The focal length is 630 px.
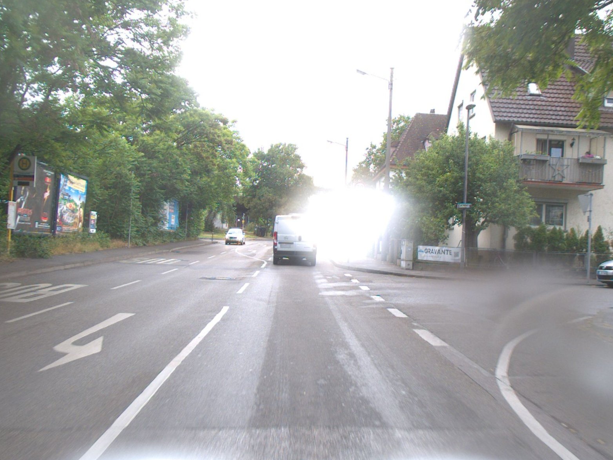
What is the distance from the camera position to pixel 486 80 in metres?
11.1

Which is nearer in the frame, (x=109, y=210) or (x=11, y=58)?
(x=11, y=58)

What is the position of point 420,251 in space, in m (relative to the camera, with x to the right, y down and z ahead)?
(4.77, 0.85, 26.50)

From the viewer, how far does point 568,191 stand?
28.2 metres

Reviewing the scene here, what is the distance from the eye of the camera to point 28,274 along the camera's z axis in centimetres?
1861

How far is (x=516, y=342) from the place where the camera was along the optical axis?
363 inches

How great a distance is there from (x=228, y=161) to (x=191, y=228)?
703 centimetres

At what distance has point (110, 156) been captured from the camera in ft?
101

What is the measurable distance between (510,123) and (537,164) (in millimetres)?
2252

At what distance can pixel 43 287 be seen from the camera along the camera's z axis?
15.9 metres

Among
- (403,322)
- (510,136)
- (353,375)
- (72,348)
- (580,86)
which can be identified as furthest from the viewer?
(510,136)

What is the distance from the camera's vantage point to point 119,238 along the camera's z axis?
3558 cm

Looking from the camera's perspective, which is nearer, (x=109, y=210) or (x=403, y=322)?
(x=403, y=322)

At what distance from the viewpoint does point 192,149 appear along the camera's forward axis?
158 feet

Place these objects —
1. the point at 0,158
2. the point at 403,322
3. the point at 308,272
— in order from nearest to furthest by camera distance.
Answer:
the point at 403,322 < the point at 0,158 < the point at 308,272

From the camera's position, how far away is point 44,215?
83.5ft

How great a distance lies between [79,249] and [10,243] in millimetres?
6614

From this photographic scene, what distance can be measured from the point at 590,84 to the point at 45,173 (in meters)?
19.8

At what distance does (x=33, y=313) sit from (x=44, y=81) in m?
12.8

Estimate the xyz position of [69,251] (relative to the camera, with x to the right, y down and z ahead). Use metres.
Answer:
(-10.10, 0.86, 26.99)

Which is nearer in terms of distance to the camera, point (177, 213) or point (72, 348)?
point (72, 348)

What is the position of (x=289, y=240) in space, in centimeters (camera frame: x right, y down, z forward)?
(-75, 47, 2857)

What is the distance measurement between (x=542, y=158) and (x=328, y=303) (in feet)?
53.2
